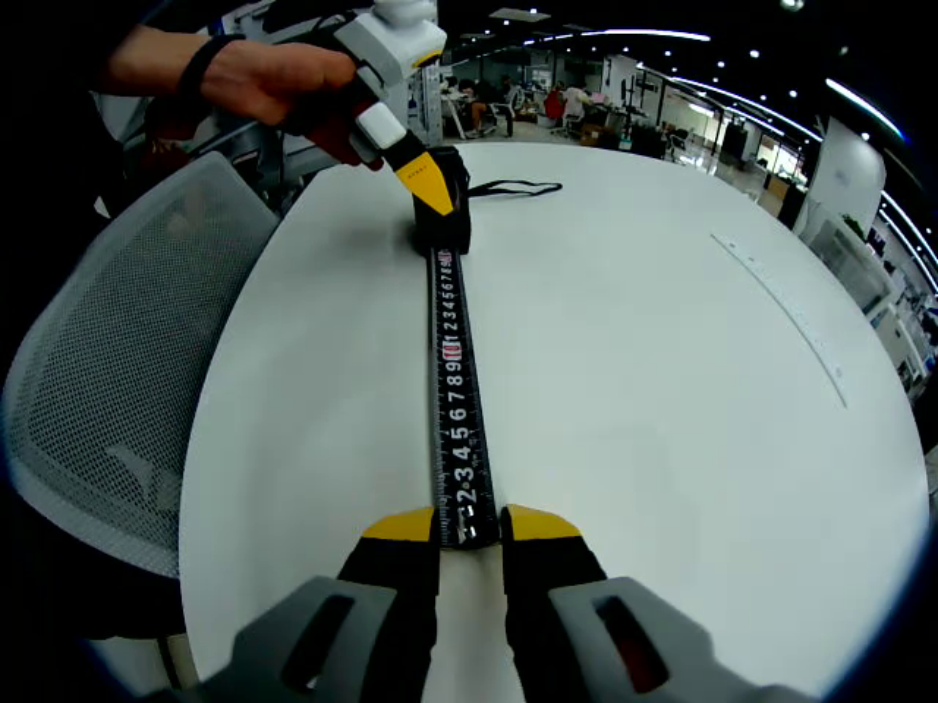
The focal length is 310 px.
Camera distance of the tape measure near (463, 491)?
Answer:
Maybe 11.8 centimeters.
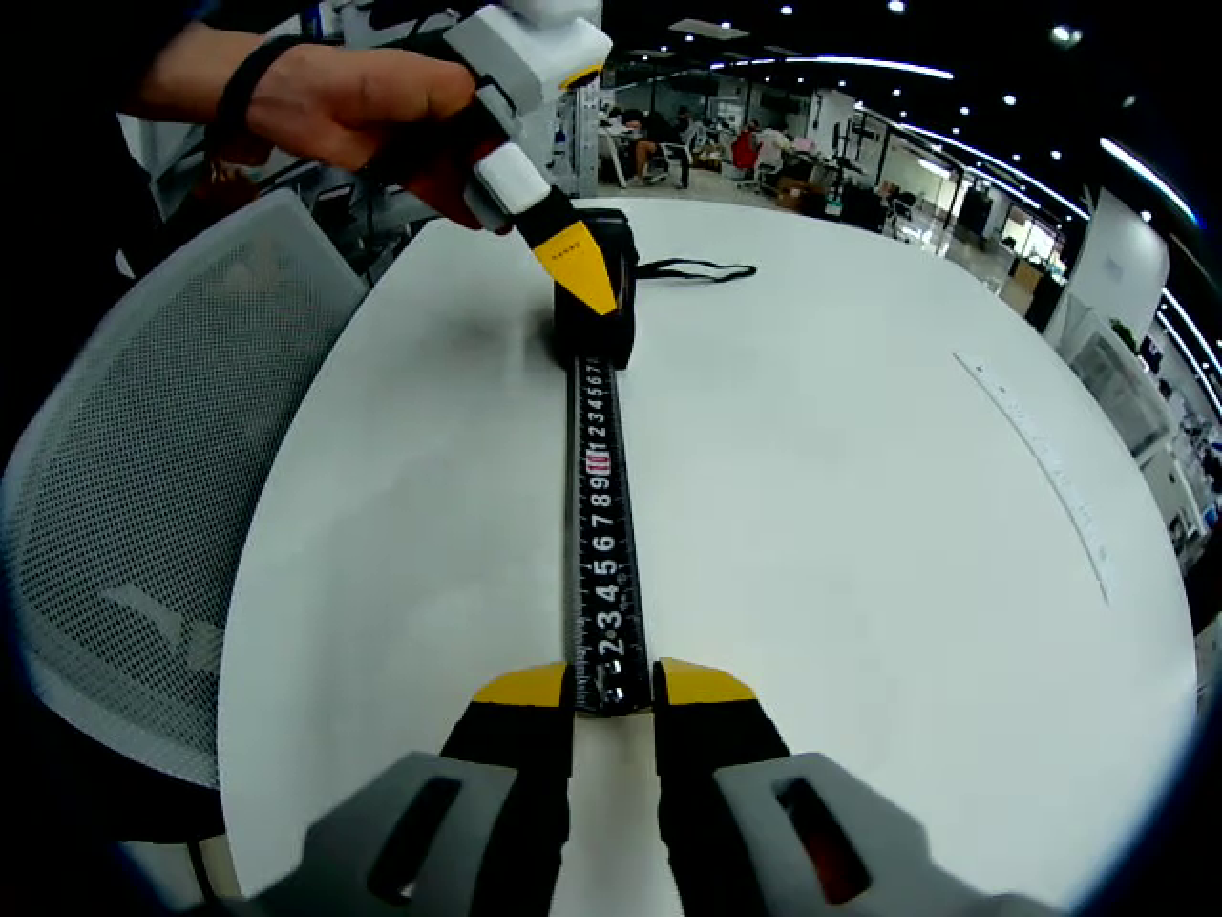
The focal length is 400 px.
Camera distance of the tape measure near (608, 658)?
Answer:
Maybe 11.4 centimeters.
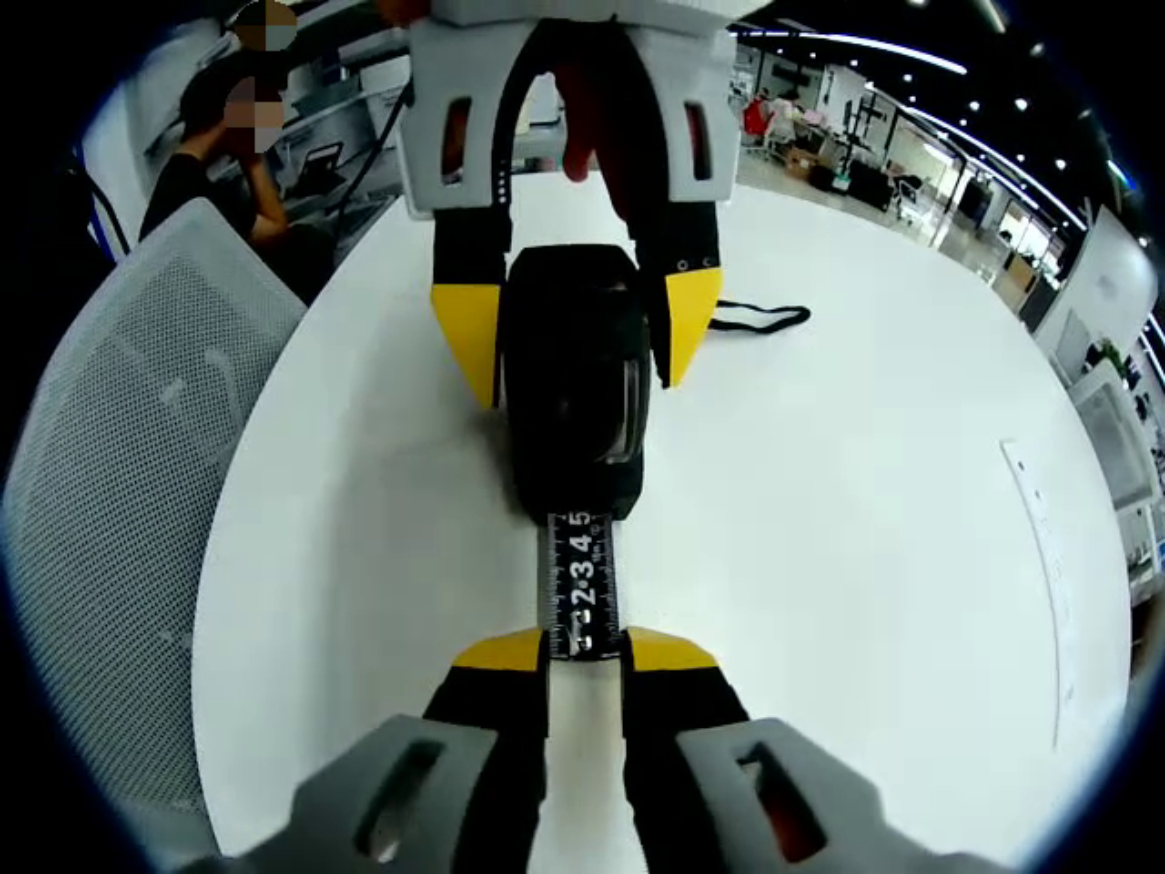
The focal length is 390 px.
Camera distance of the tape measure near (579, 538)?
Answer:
Maybe 13.8 centimeters.
